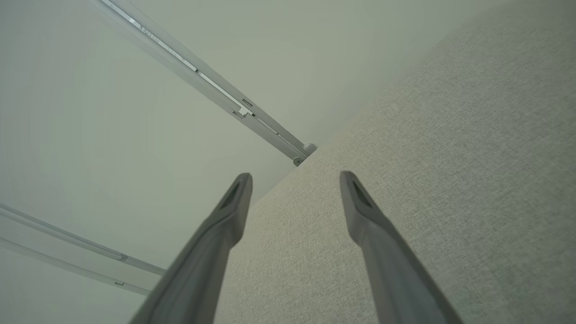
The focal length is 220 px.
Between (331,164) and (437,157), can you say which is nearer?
(437,157)

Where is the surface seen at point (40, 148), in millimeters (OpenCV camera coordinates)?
(-871, -47, 740)

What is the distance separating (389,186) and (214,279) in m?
0.233

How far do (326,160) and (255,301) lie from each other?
245mm

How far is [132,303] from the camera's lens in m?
0.972

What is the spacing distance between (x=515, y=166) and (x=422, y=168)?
2.94 inches

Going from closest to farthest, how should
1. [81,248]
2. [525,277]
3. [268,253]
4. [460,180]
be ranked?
[525,277] → [460,180] → [268,253] → [81,248]

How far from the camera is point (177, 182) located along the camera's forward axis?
0.843 meters

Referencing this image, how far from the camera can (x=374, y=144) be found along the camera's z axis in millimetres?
317

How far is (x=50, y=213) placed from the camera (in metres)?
0.910

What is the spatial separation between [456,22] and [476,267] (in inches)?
27.19

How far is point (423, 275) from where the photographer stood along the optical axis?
6.3 cm

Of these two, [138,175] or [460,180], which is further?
[138,175]

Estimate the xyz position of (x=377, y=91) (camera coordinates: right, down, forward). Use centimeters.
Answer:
(27.6, -21.7, 68.2)

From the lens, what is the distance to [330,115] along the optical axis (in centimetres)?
72.3

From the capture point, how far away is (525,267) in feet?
0.449

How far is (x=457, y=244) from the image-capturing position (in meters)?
0.173

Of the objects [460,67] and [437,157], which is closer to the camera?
[437,157]

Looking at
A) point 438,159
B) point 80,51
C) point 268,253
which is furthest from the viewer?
point 80,51

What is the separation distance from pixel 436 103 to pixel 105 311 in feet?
4.355

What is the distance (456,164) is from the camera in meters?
0.210

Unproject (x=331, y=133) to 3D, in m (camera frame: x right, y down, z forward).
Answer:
(0.151, -0.096, 0.762)

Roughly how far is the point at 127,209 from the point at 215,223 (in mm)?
1070
